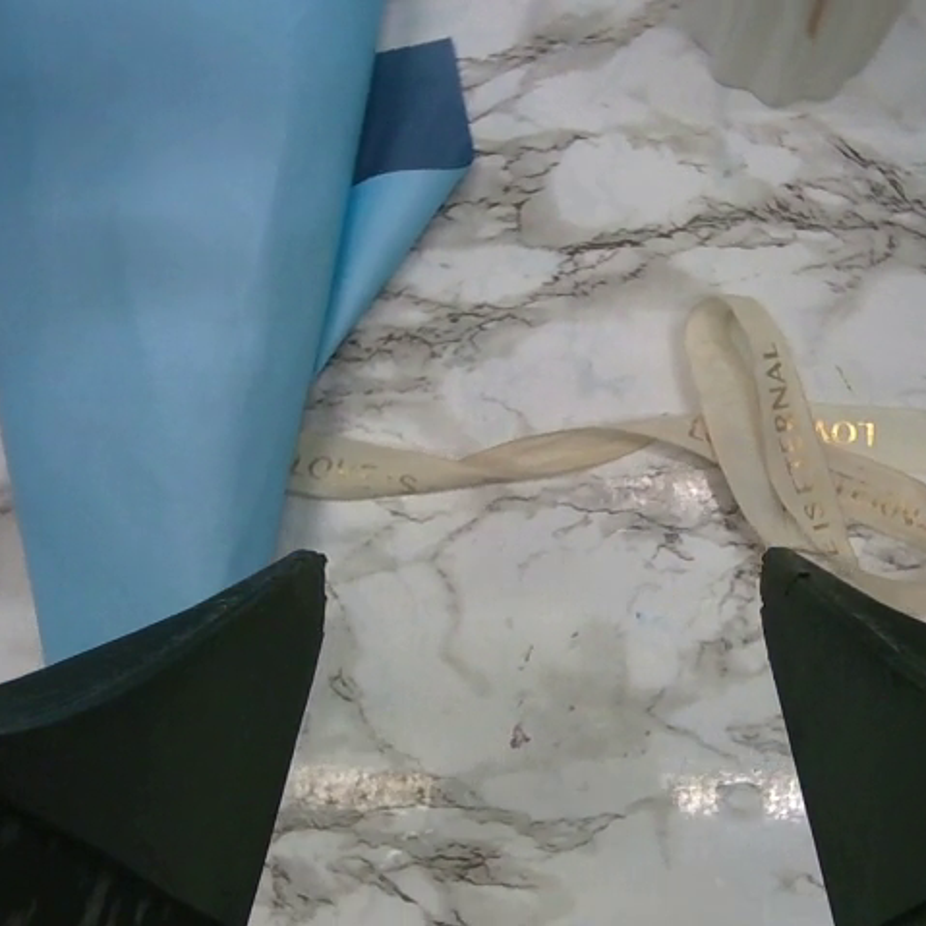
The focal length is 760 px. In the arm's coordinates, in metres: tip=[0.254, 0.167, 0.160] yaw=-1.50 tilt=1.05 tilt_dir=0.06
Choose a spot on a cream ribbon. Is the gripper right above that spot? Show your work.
Cream ribbon: pixel (803, 488)
Spot straight below the gripper: (547, 586)
Error right in the picture ≈ 0.101 m
Error up in the picture ≈ 0.037 m
Picture right, in the arm's axes = (cos(yaw), sin(yaw)) = (cos(-1.50), sin(-1.50)) = (0.071, -0.997)
Picture up, in the arm's axes = (-sin(yaw), cos(yaw)) = (0.997, 0.071)
Move = error right × picture right + error up × picture up = 0.101 × (0.071, -0.997) + 0.037 × (0.997, 0.071) = (0.044, -0.098) m
Target = tip + move = (0.254, 0.167) + (0.044, -0.098) = (0.298, 0.069) m
Distance to move = √(0.044² + (-0.098)²) = 0.107 m
Lined up (within 0.02 m)? 0.107 ≥ 0.02, so no
